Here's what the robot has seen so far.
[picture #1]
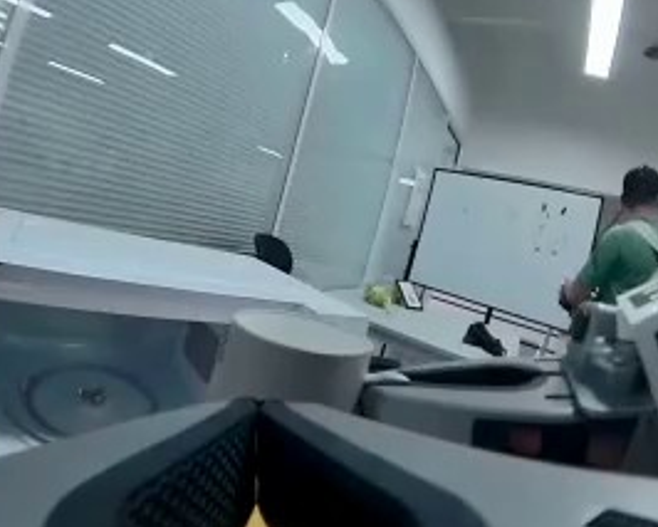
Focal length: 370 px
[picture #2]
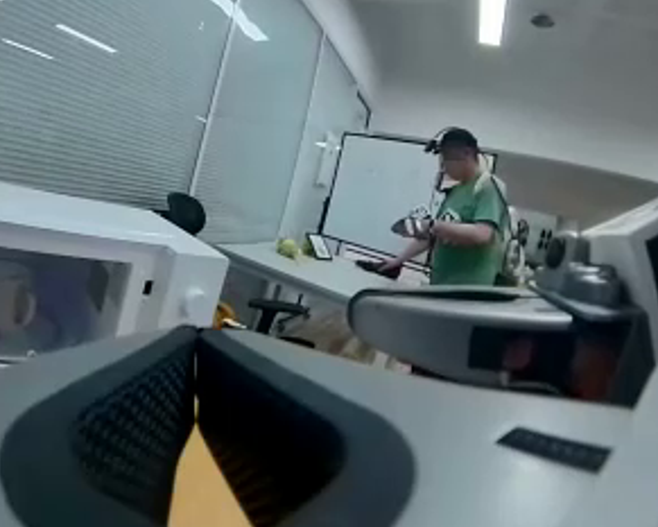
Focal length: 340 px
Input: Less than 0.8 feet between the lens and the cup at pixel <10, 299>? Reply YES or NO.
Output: NO
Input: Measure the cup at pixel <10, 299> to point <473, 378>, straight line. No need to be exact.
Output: ~2 feet
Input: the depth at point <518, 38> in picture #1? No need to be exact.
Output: About 10 feet.
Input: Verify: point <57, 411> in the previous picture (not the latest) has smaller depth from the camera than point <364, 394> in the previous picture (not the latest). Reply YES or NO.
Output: NO
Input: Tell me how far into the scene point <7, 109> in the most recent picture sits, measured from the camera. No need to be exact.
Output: Roughly 2 feet.
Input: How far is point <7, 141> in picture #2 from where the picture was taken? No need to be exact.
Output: Depth: 2 feet.
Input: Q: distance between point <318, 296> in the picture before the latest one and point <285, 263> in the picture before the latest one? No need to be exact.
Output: I get 3 feet.
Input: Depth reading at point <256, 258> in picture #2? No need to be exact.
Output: Point <256, 258> in picture #2 sits about 6 feet away.
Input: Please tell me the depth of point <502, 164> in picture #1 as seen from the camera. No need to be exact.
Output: Point <502, 164> in picture #1 sits about 13 feet away.
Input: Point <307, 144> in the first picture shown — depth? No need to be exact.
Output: Around 5 feet.
